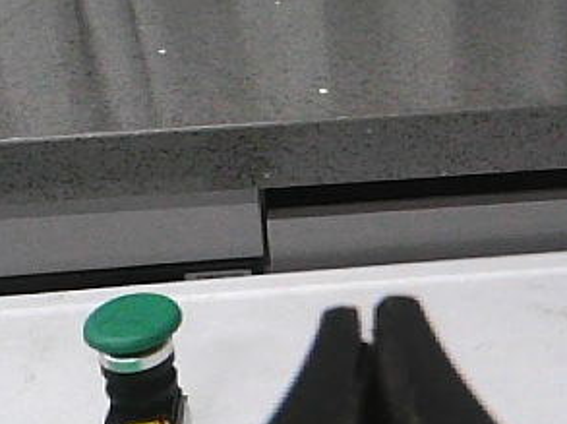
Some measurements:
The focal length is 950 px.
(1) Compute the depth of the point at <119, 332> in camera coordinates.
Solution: 390 millimetres
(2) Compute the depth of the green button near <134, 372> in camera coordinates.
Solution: 391 millimetres
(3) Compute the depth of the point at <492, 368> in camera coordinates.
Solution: 470 millimetres
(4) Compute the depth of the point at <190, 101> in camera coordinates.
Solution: 576 millimetres
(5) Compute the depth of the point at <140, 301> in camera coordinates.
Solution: 411 millimetres
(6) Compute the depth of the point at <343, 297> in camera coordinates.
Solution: 543 millimetres
